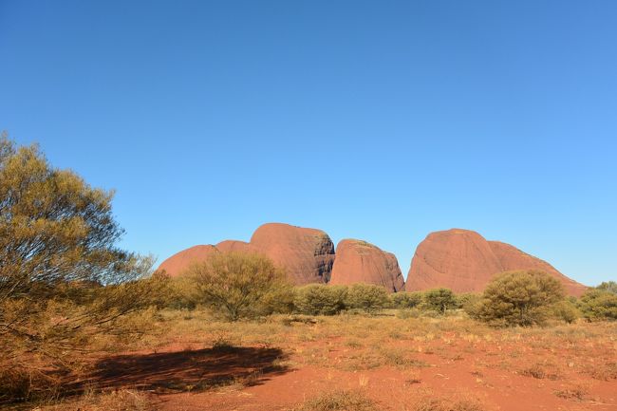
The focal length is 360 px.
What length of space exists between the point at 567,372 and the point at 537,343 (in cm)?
651

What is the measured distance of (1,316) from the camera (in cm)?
679

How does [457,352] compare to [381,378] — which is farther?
[457,352]

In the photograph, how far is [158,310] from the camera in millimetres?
9672

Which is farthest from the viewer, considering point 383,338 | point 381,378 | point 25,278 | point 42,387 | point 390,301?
point 390,301

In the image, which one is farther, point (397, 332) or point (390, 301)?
point (390, 301)

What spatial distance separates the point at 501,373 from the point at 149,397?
10.1m

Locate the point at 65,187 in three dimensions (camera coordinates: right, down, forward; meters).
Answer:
(-5.59, -0.42, 8.25)

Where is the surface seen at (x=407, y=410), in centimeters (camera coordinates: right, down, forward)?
(196, 404, 706)

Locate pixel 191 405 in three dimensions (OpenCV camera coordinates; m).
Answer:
(-2.44, 4.17, 7.45)

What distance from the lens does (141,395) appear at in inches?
309

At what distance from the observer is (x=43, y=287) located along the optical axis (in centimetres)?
745

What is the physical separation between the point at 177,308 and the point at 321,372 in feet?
112

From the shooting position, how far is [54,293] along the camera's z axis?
7.59 meters

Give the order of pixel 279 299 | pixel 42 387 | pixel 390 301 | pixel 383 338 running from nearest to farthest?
pixel 42 387 < pixel 383 338 < pixel 279 299 < pixel 390 301

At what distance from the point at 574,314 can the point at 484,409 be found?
34706 millimetres

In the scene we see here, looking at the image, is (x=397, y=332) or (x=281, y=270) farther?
(x=281, y=270)

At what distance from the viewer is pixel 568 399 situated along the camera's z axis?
8547 mm

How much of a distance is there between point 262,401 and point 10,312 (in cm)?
515

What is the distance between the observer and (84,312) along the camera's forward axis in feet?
25.2

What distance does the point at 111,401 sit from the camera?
7219 mm

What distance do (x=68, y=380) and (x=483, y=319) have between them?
28.5 m

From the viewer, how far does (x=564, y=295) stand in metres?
36.0
